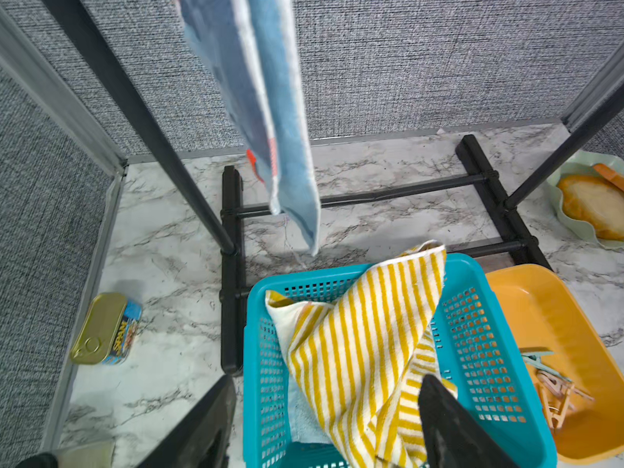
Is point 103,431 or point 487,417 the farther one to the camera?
point 103,431

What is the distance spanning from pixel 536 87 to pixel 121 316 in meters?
0.953

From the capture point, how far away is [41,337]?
1.460 feet

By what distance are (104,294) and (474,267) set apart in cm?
56.6

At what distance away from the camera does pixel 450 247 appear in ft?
1.652

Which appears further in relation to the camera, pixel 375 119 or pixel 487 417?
pixel 375 119

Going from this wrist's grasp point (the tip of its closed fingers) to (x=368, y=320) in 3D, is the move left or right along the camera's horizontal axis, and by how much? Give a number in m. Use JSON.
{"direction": "right", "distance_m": 0.073}

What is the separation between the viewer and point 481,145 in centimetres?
62.0

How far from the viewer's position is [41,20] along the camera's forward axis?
432mm

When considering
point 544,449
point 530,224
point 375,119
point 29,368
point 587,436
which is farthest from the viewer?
point 375,119

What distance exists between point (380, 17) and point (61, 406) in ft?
2.550

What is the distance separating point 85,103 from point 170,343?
482 mm

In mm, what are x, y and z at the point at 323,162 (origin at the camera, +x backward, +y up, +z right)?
(-597, 152, 29)

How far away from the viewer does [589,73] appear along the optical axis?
23.05 inches

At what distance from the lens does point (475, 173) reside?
55.8cm

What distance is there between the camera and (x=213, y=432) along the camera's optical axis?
0.065 meters

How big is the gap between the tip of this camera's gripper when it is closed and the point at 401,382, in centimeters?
29.3

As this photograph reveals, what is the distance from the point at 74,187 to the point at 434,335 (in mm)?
723

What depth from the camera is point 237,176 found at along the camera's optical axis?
0.552 m

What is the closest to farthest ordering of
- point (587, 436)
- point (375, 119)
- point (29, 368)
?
point (587, 436) → point (29, 368) → point (375, 119)

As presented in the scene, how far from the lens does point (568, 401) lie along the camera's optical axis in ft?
1.241

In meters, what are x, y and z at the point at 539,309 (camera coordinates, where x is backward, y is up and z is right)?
(-0.439, -0.124, 0.399)

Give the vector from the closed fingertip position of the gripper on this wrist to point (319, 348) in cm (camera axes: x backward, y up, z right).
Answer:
(-24.2, -8.8, 0.7)

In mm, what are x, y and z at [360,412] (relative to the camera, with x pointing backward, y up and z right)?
(-287, -186, 55)

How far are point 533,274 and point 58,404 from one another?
30.40 inches

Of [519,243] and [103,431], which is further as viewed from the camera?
[519,243]

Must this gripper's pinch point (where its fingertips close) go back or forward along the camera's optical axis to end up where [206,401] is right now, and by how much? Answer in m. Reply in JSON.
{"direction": "back", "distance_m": 0.021}
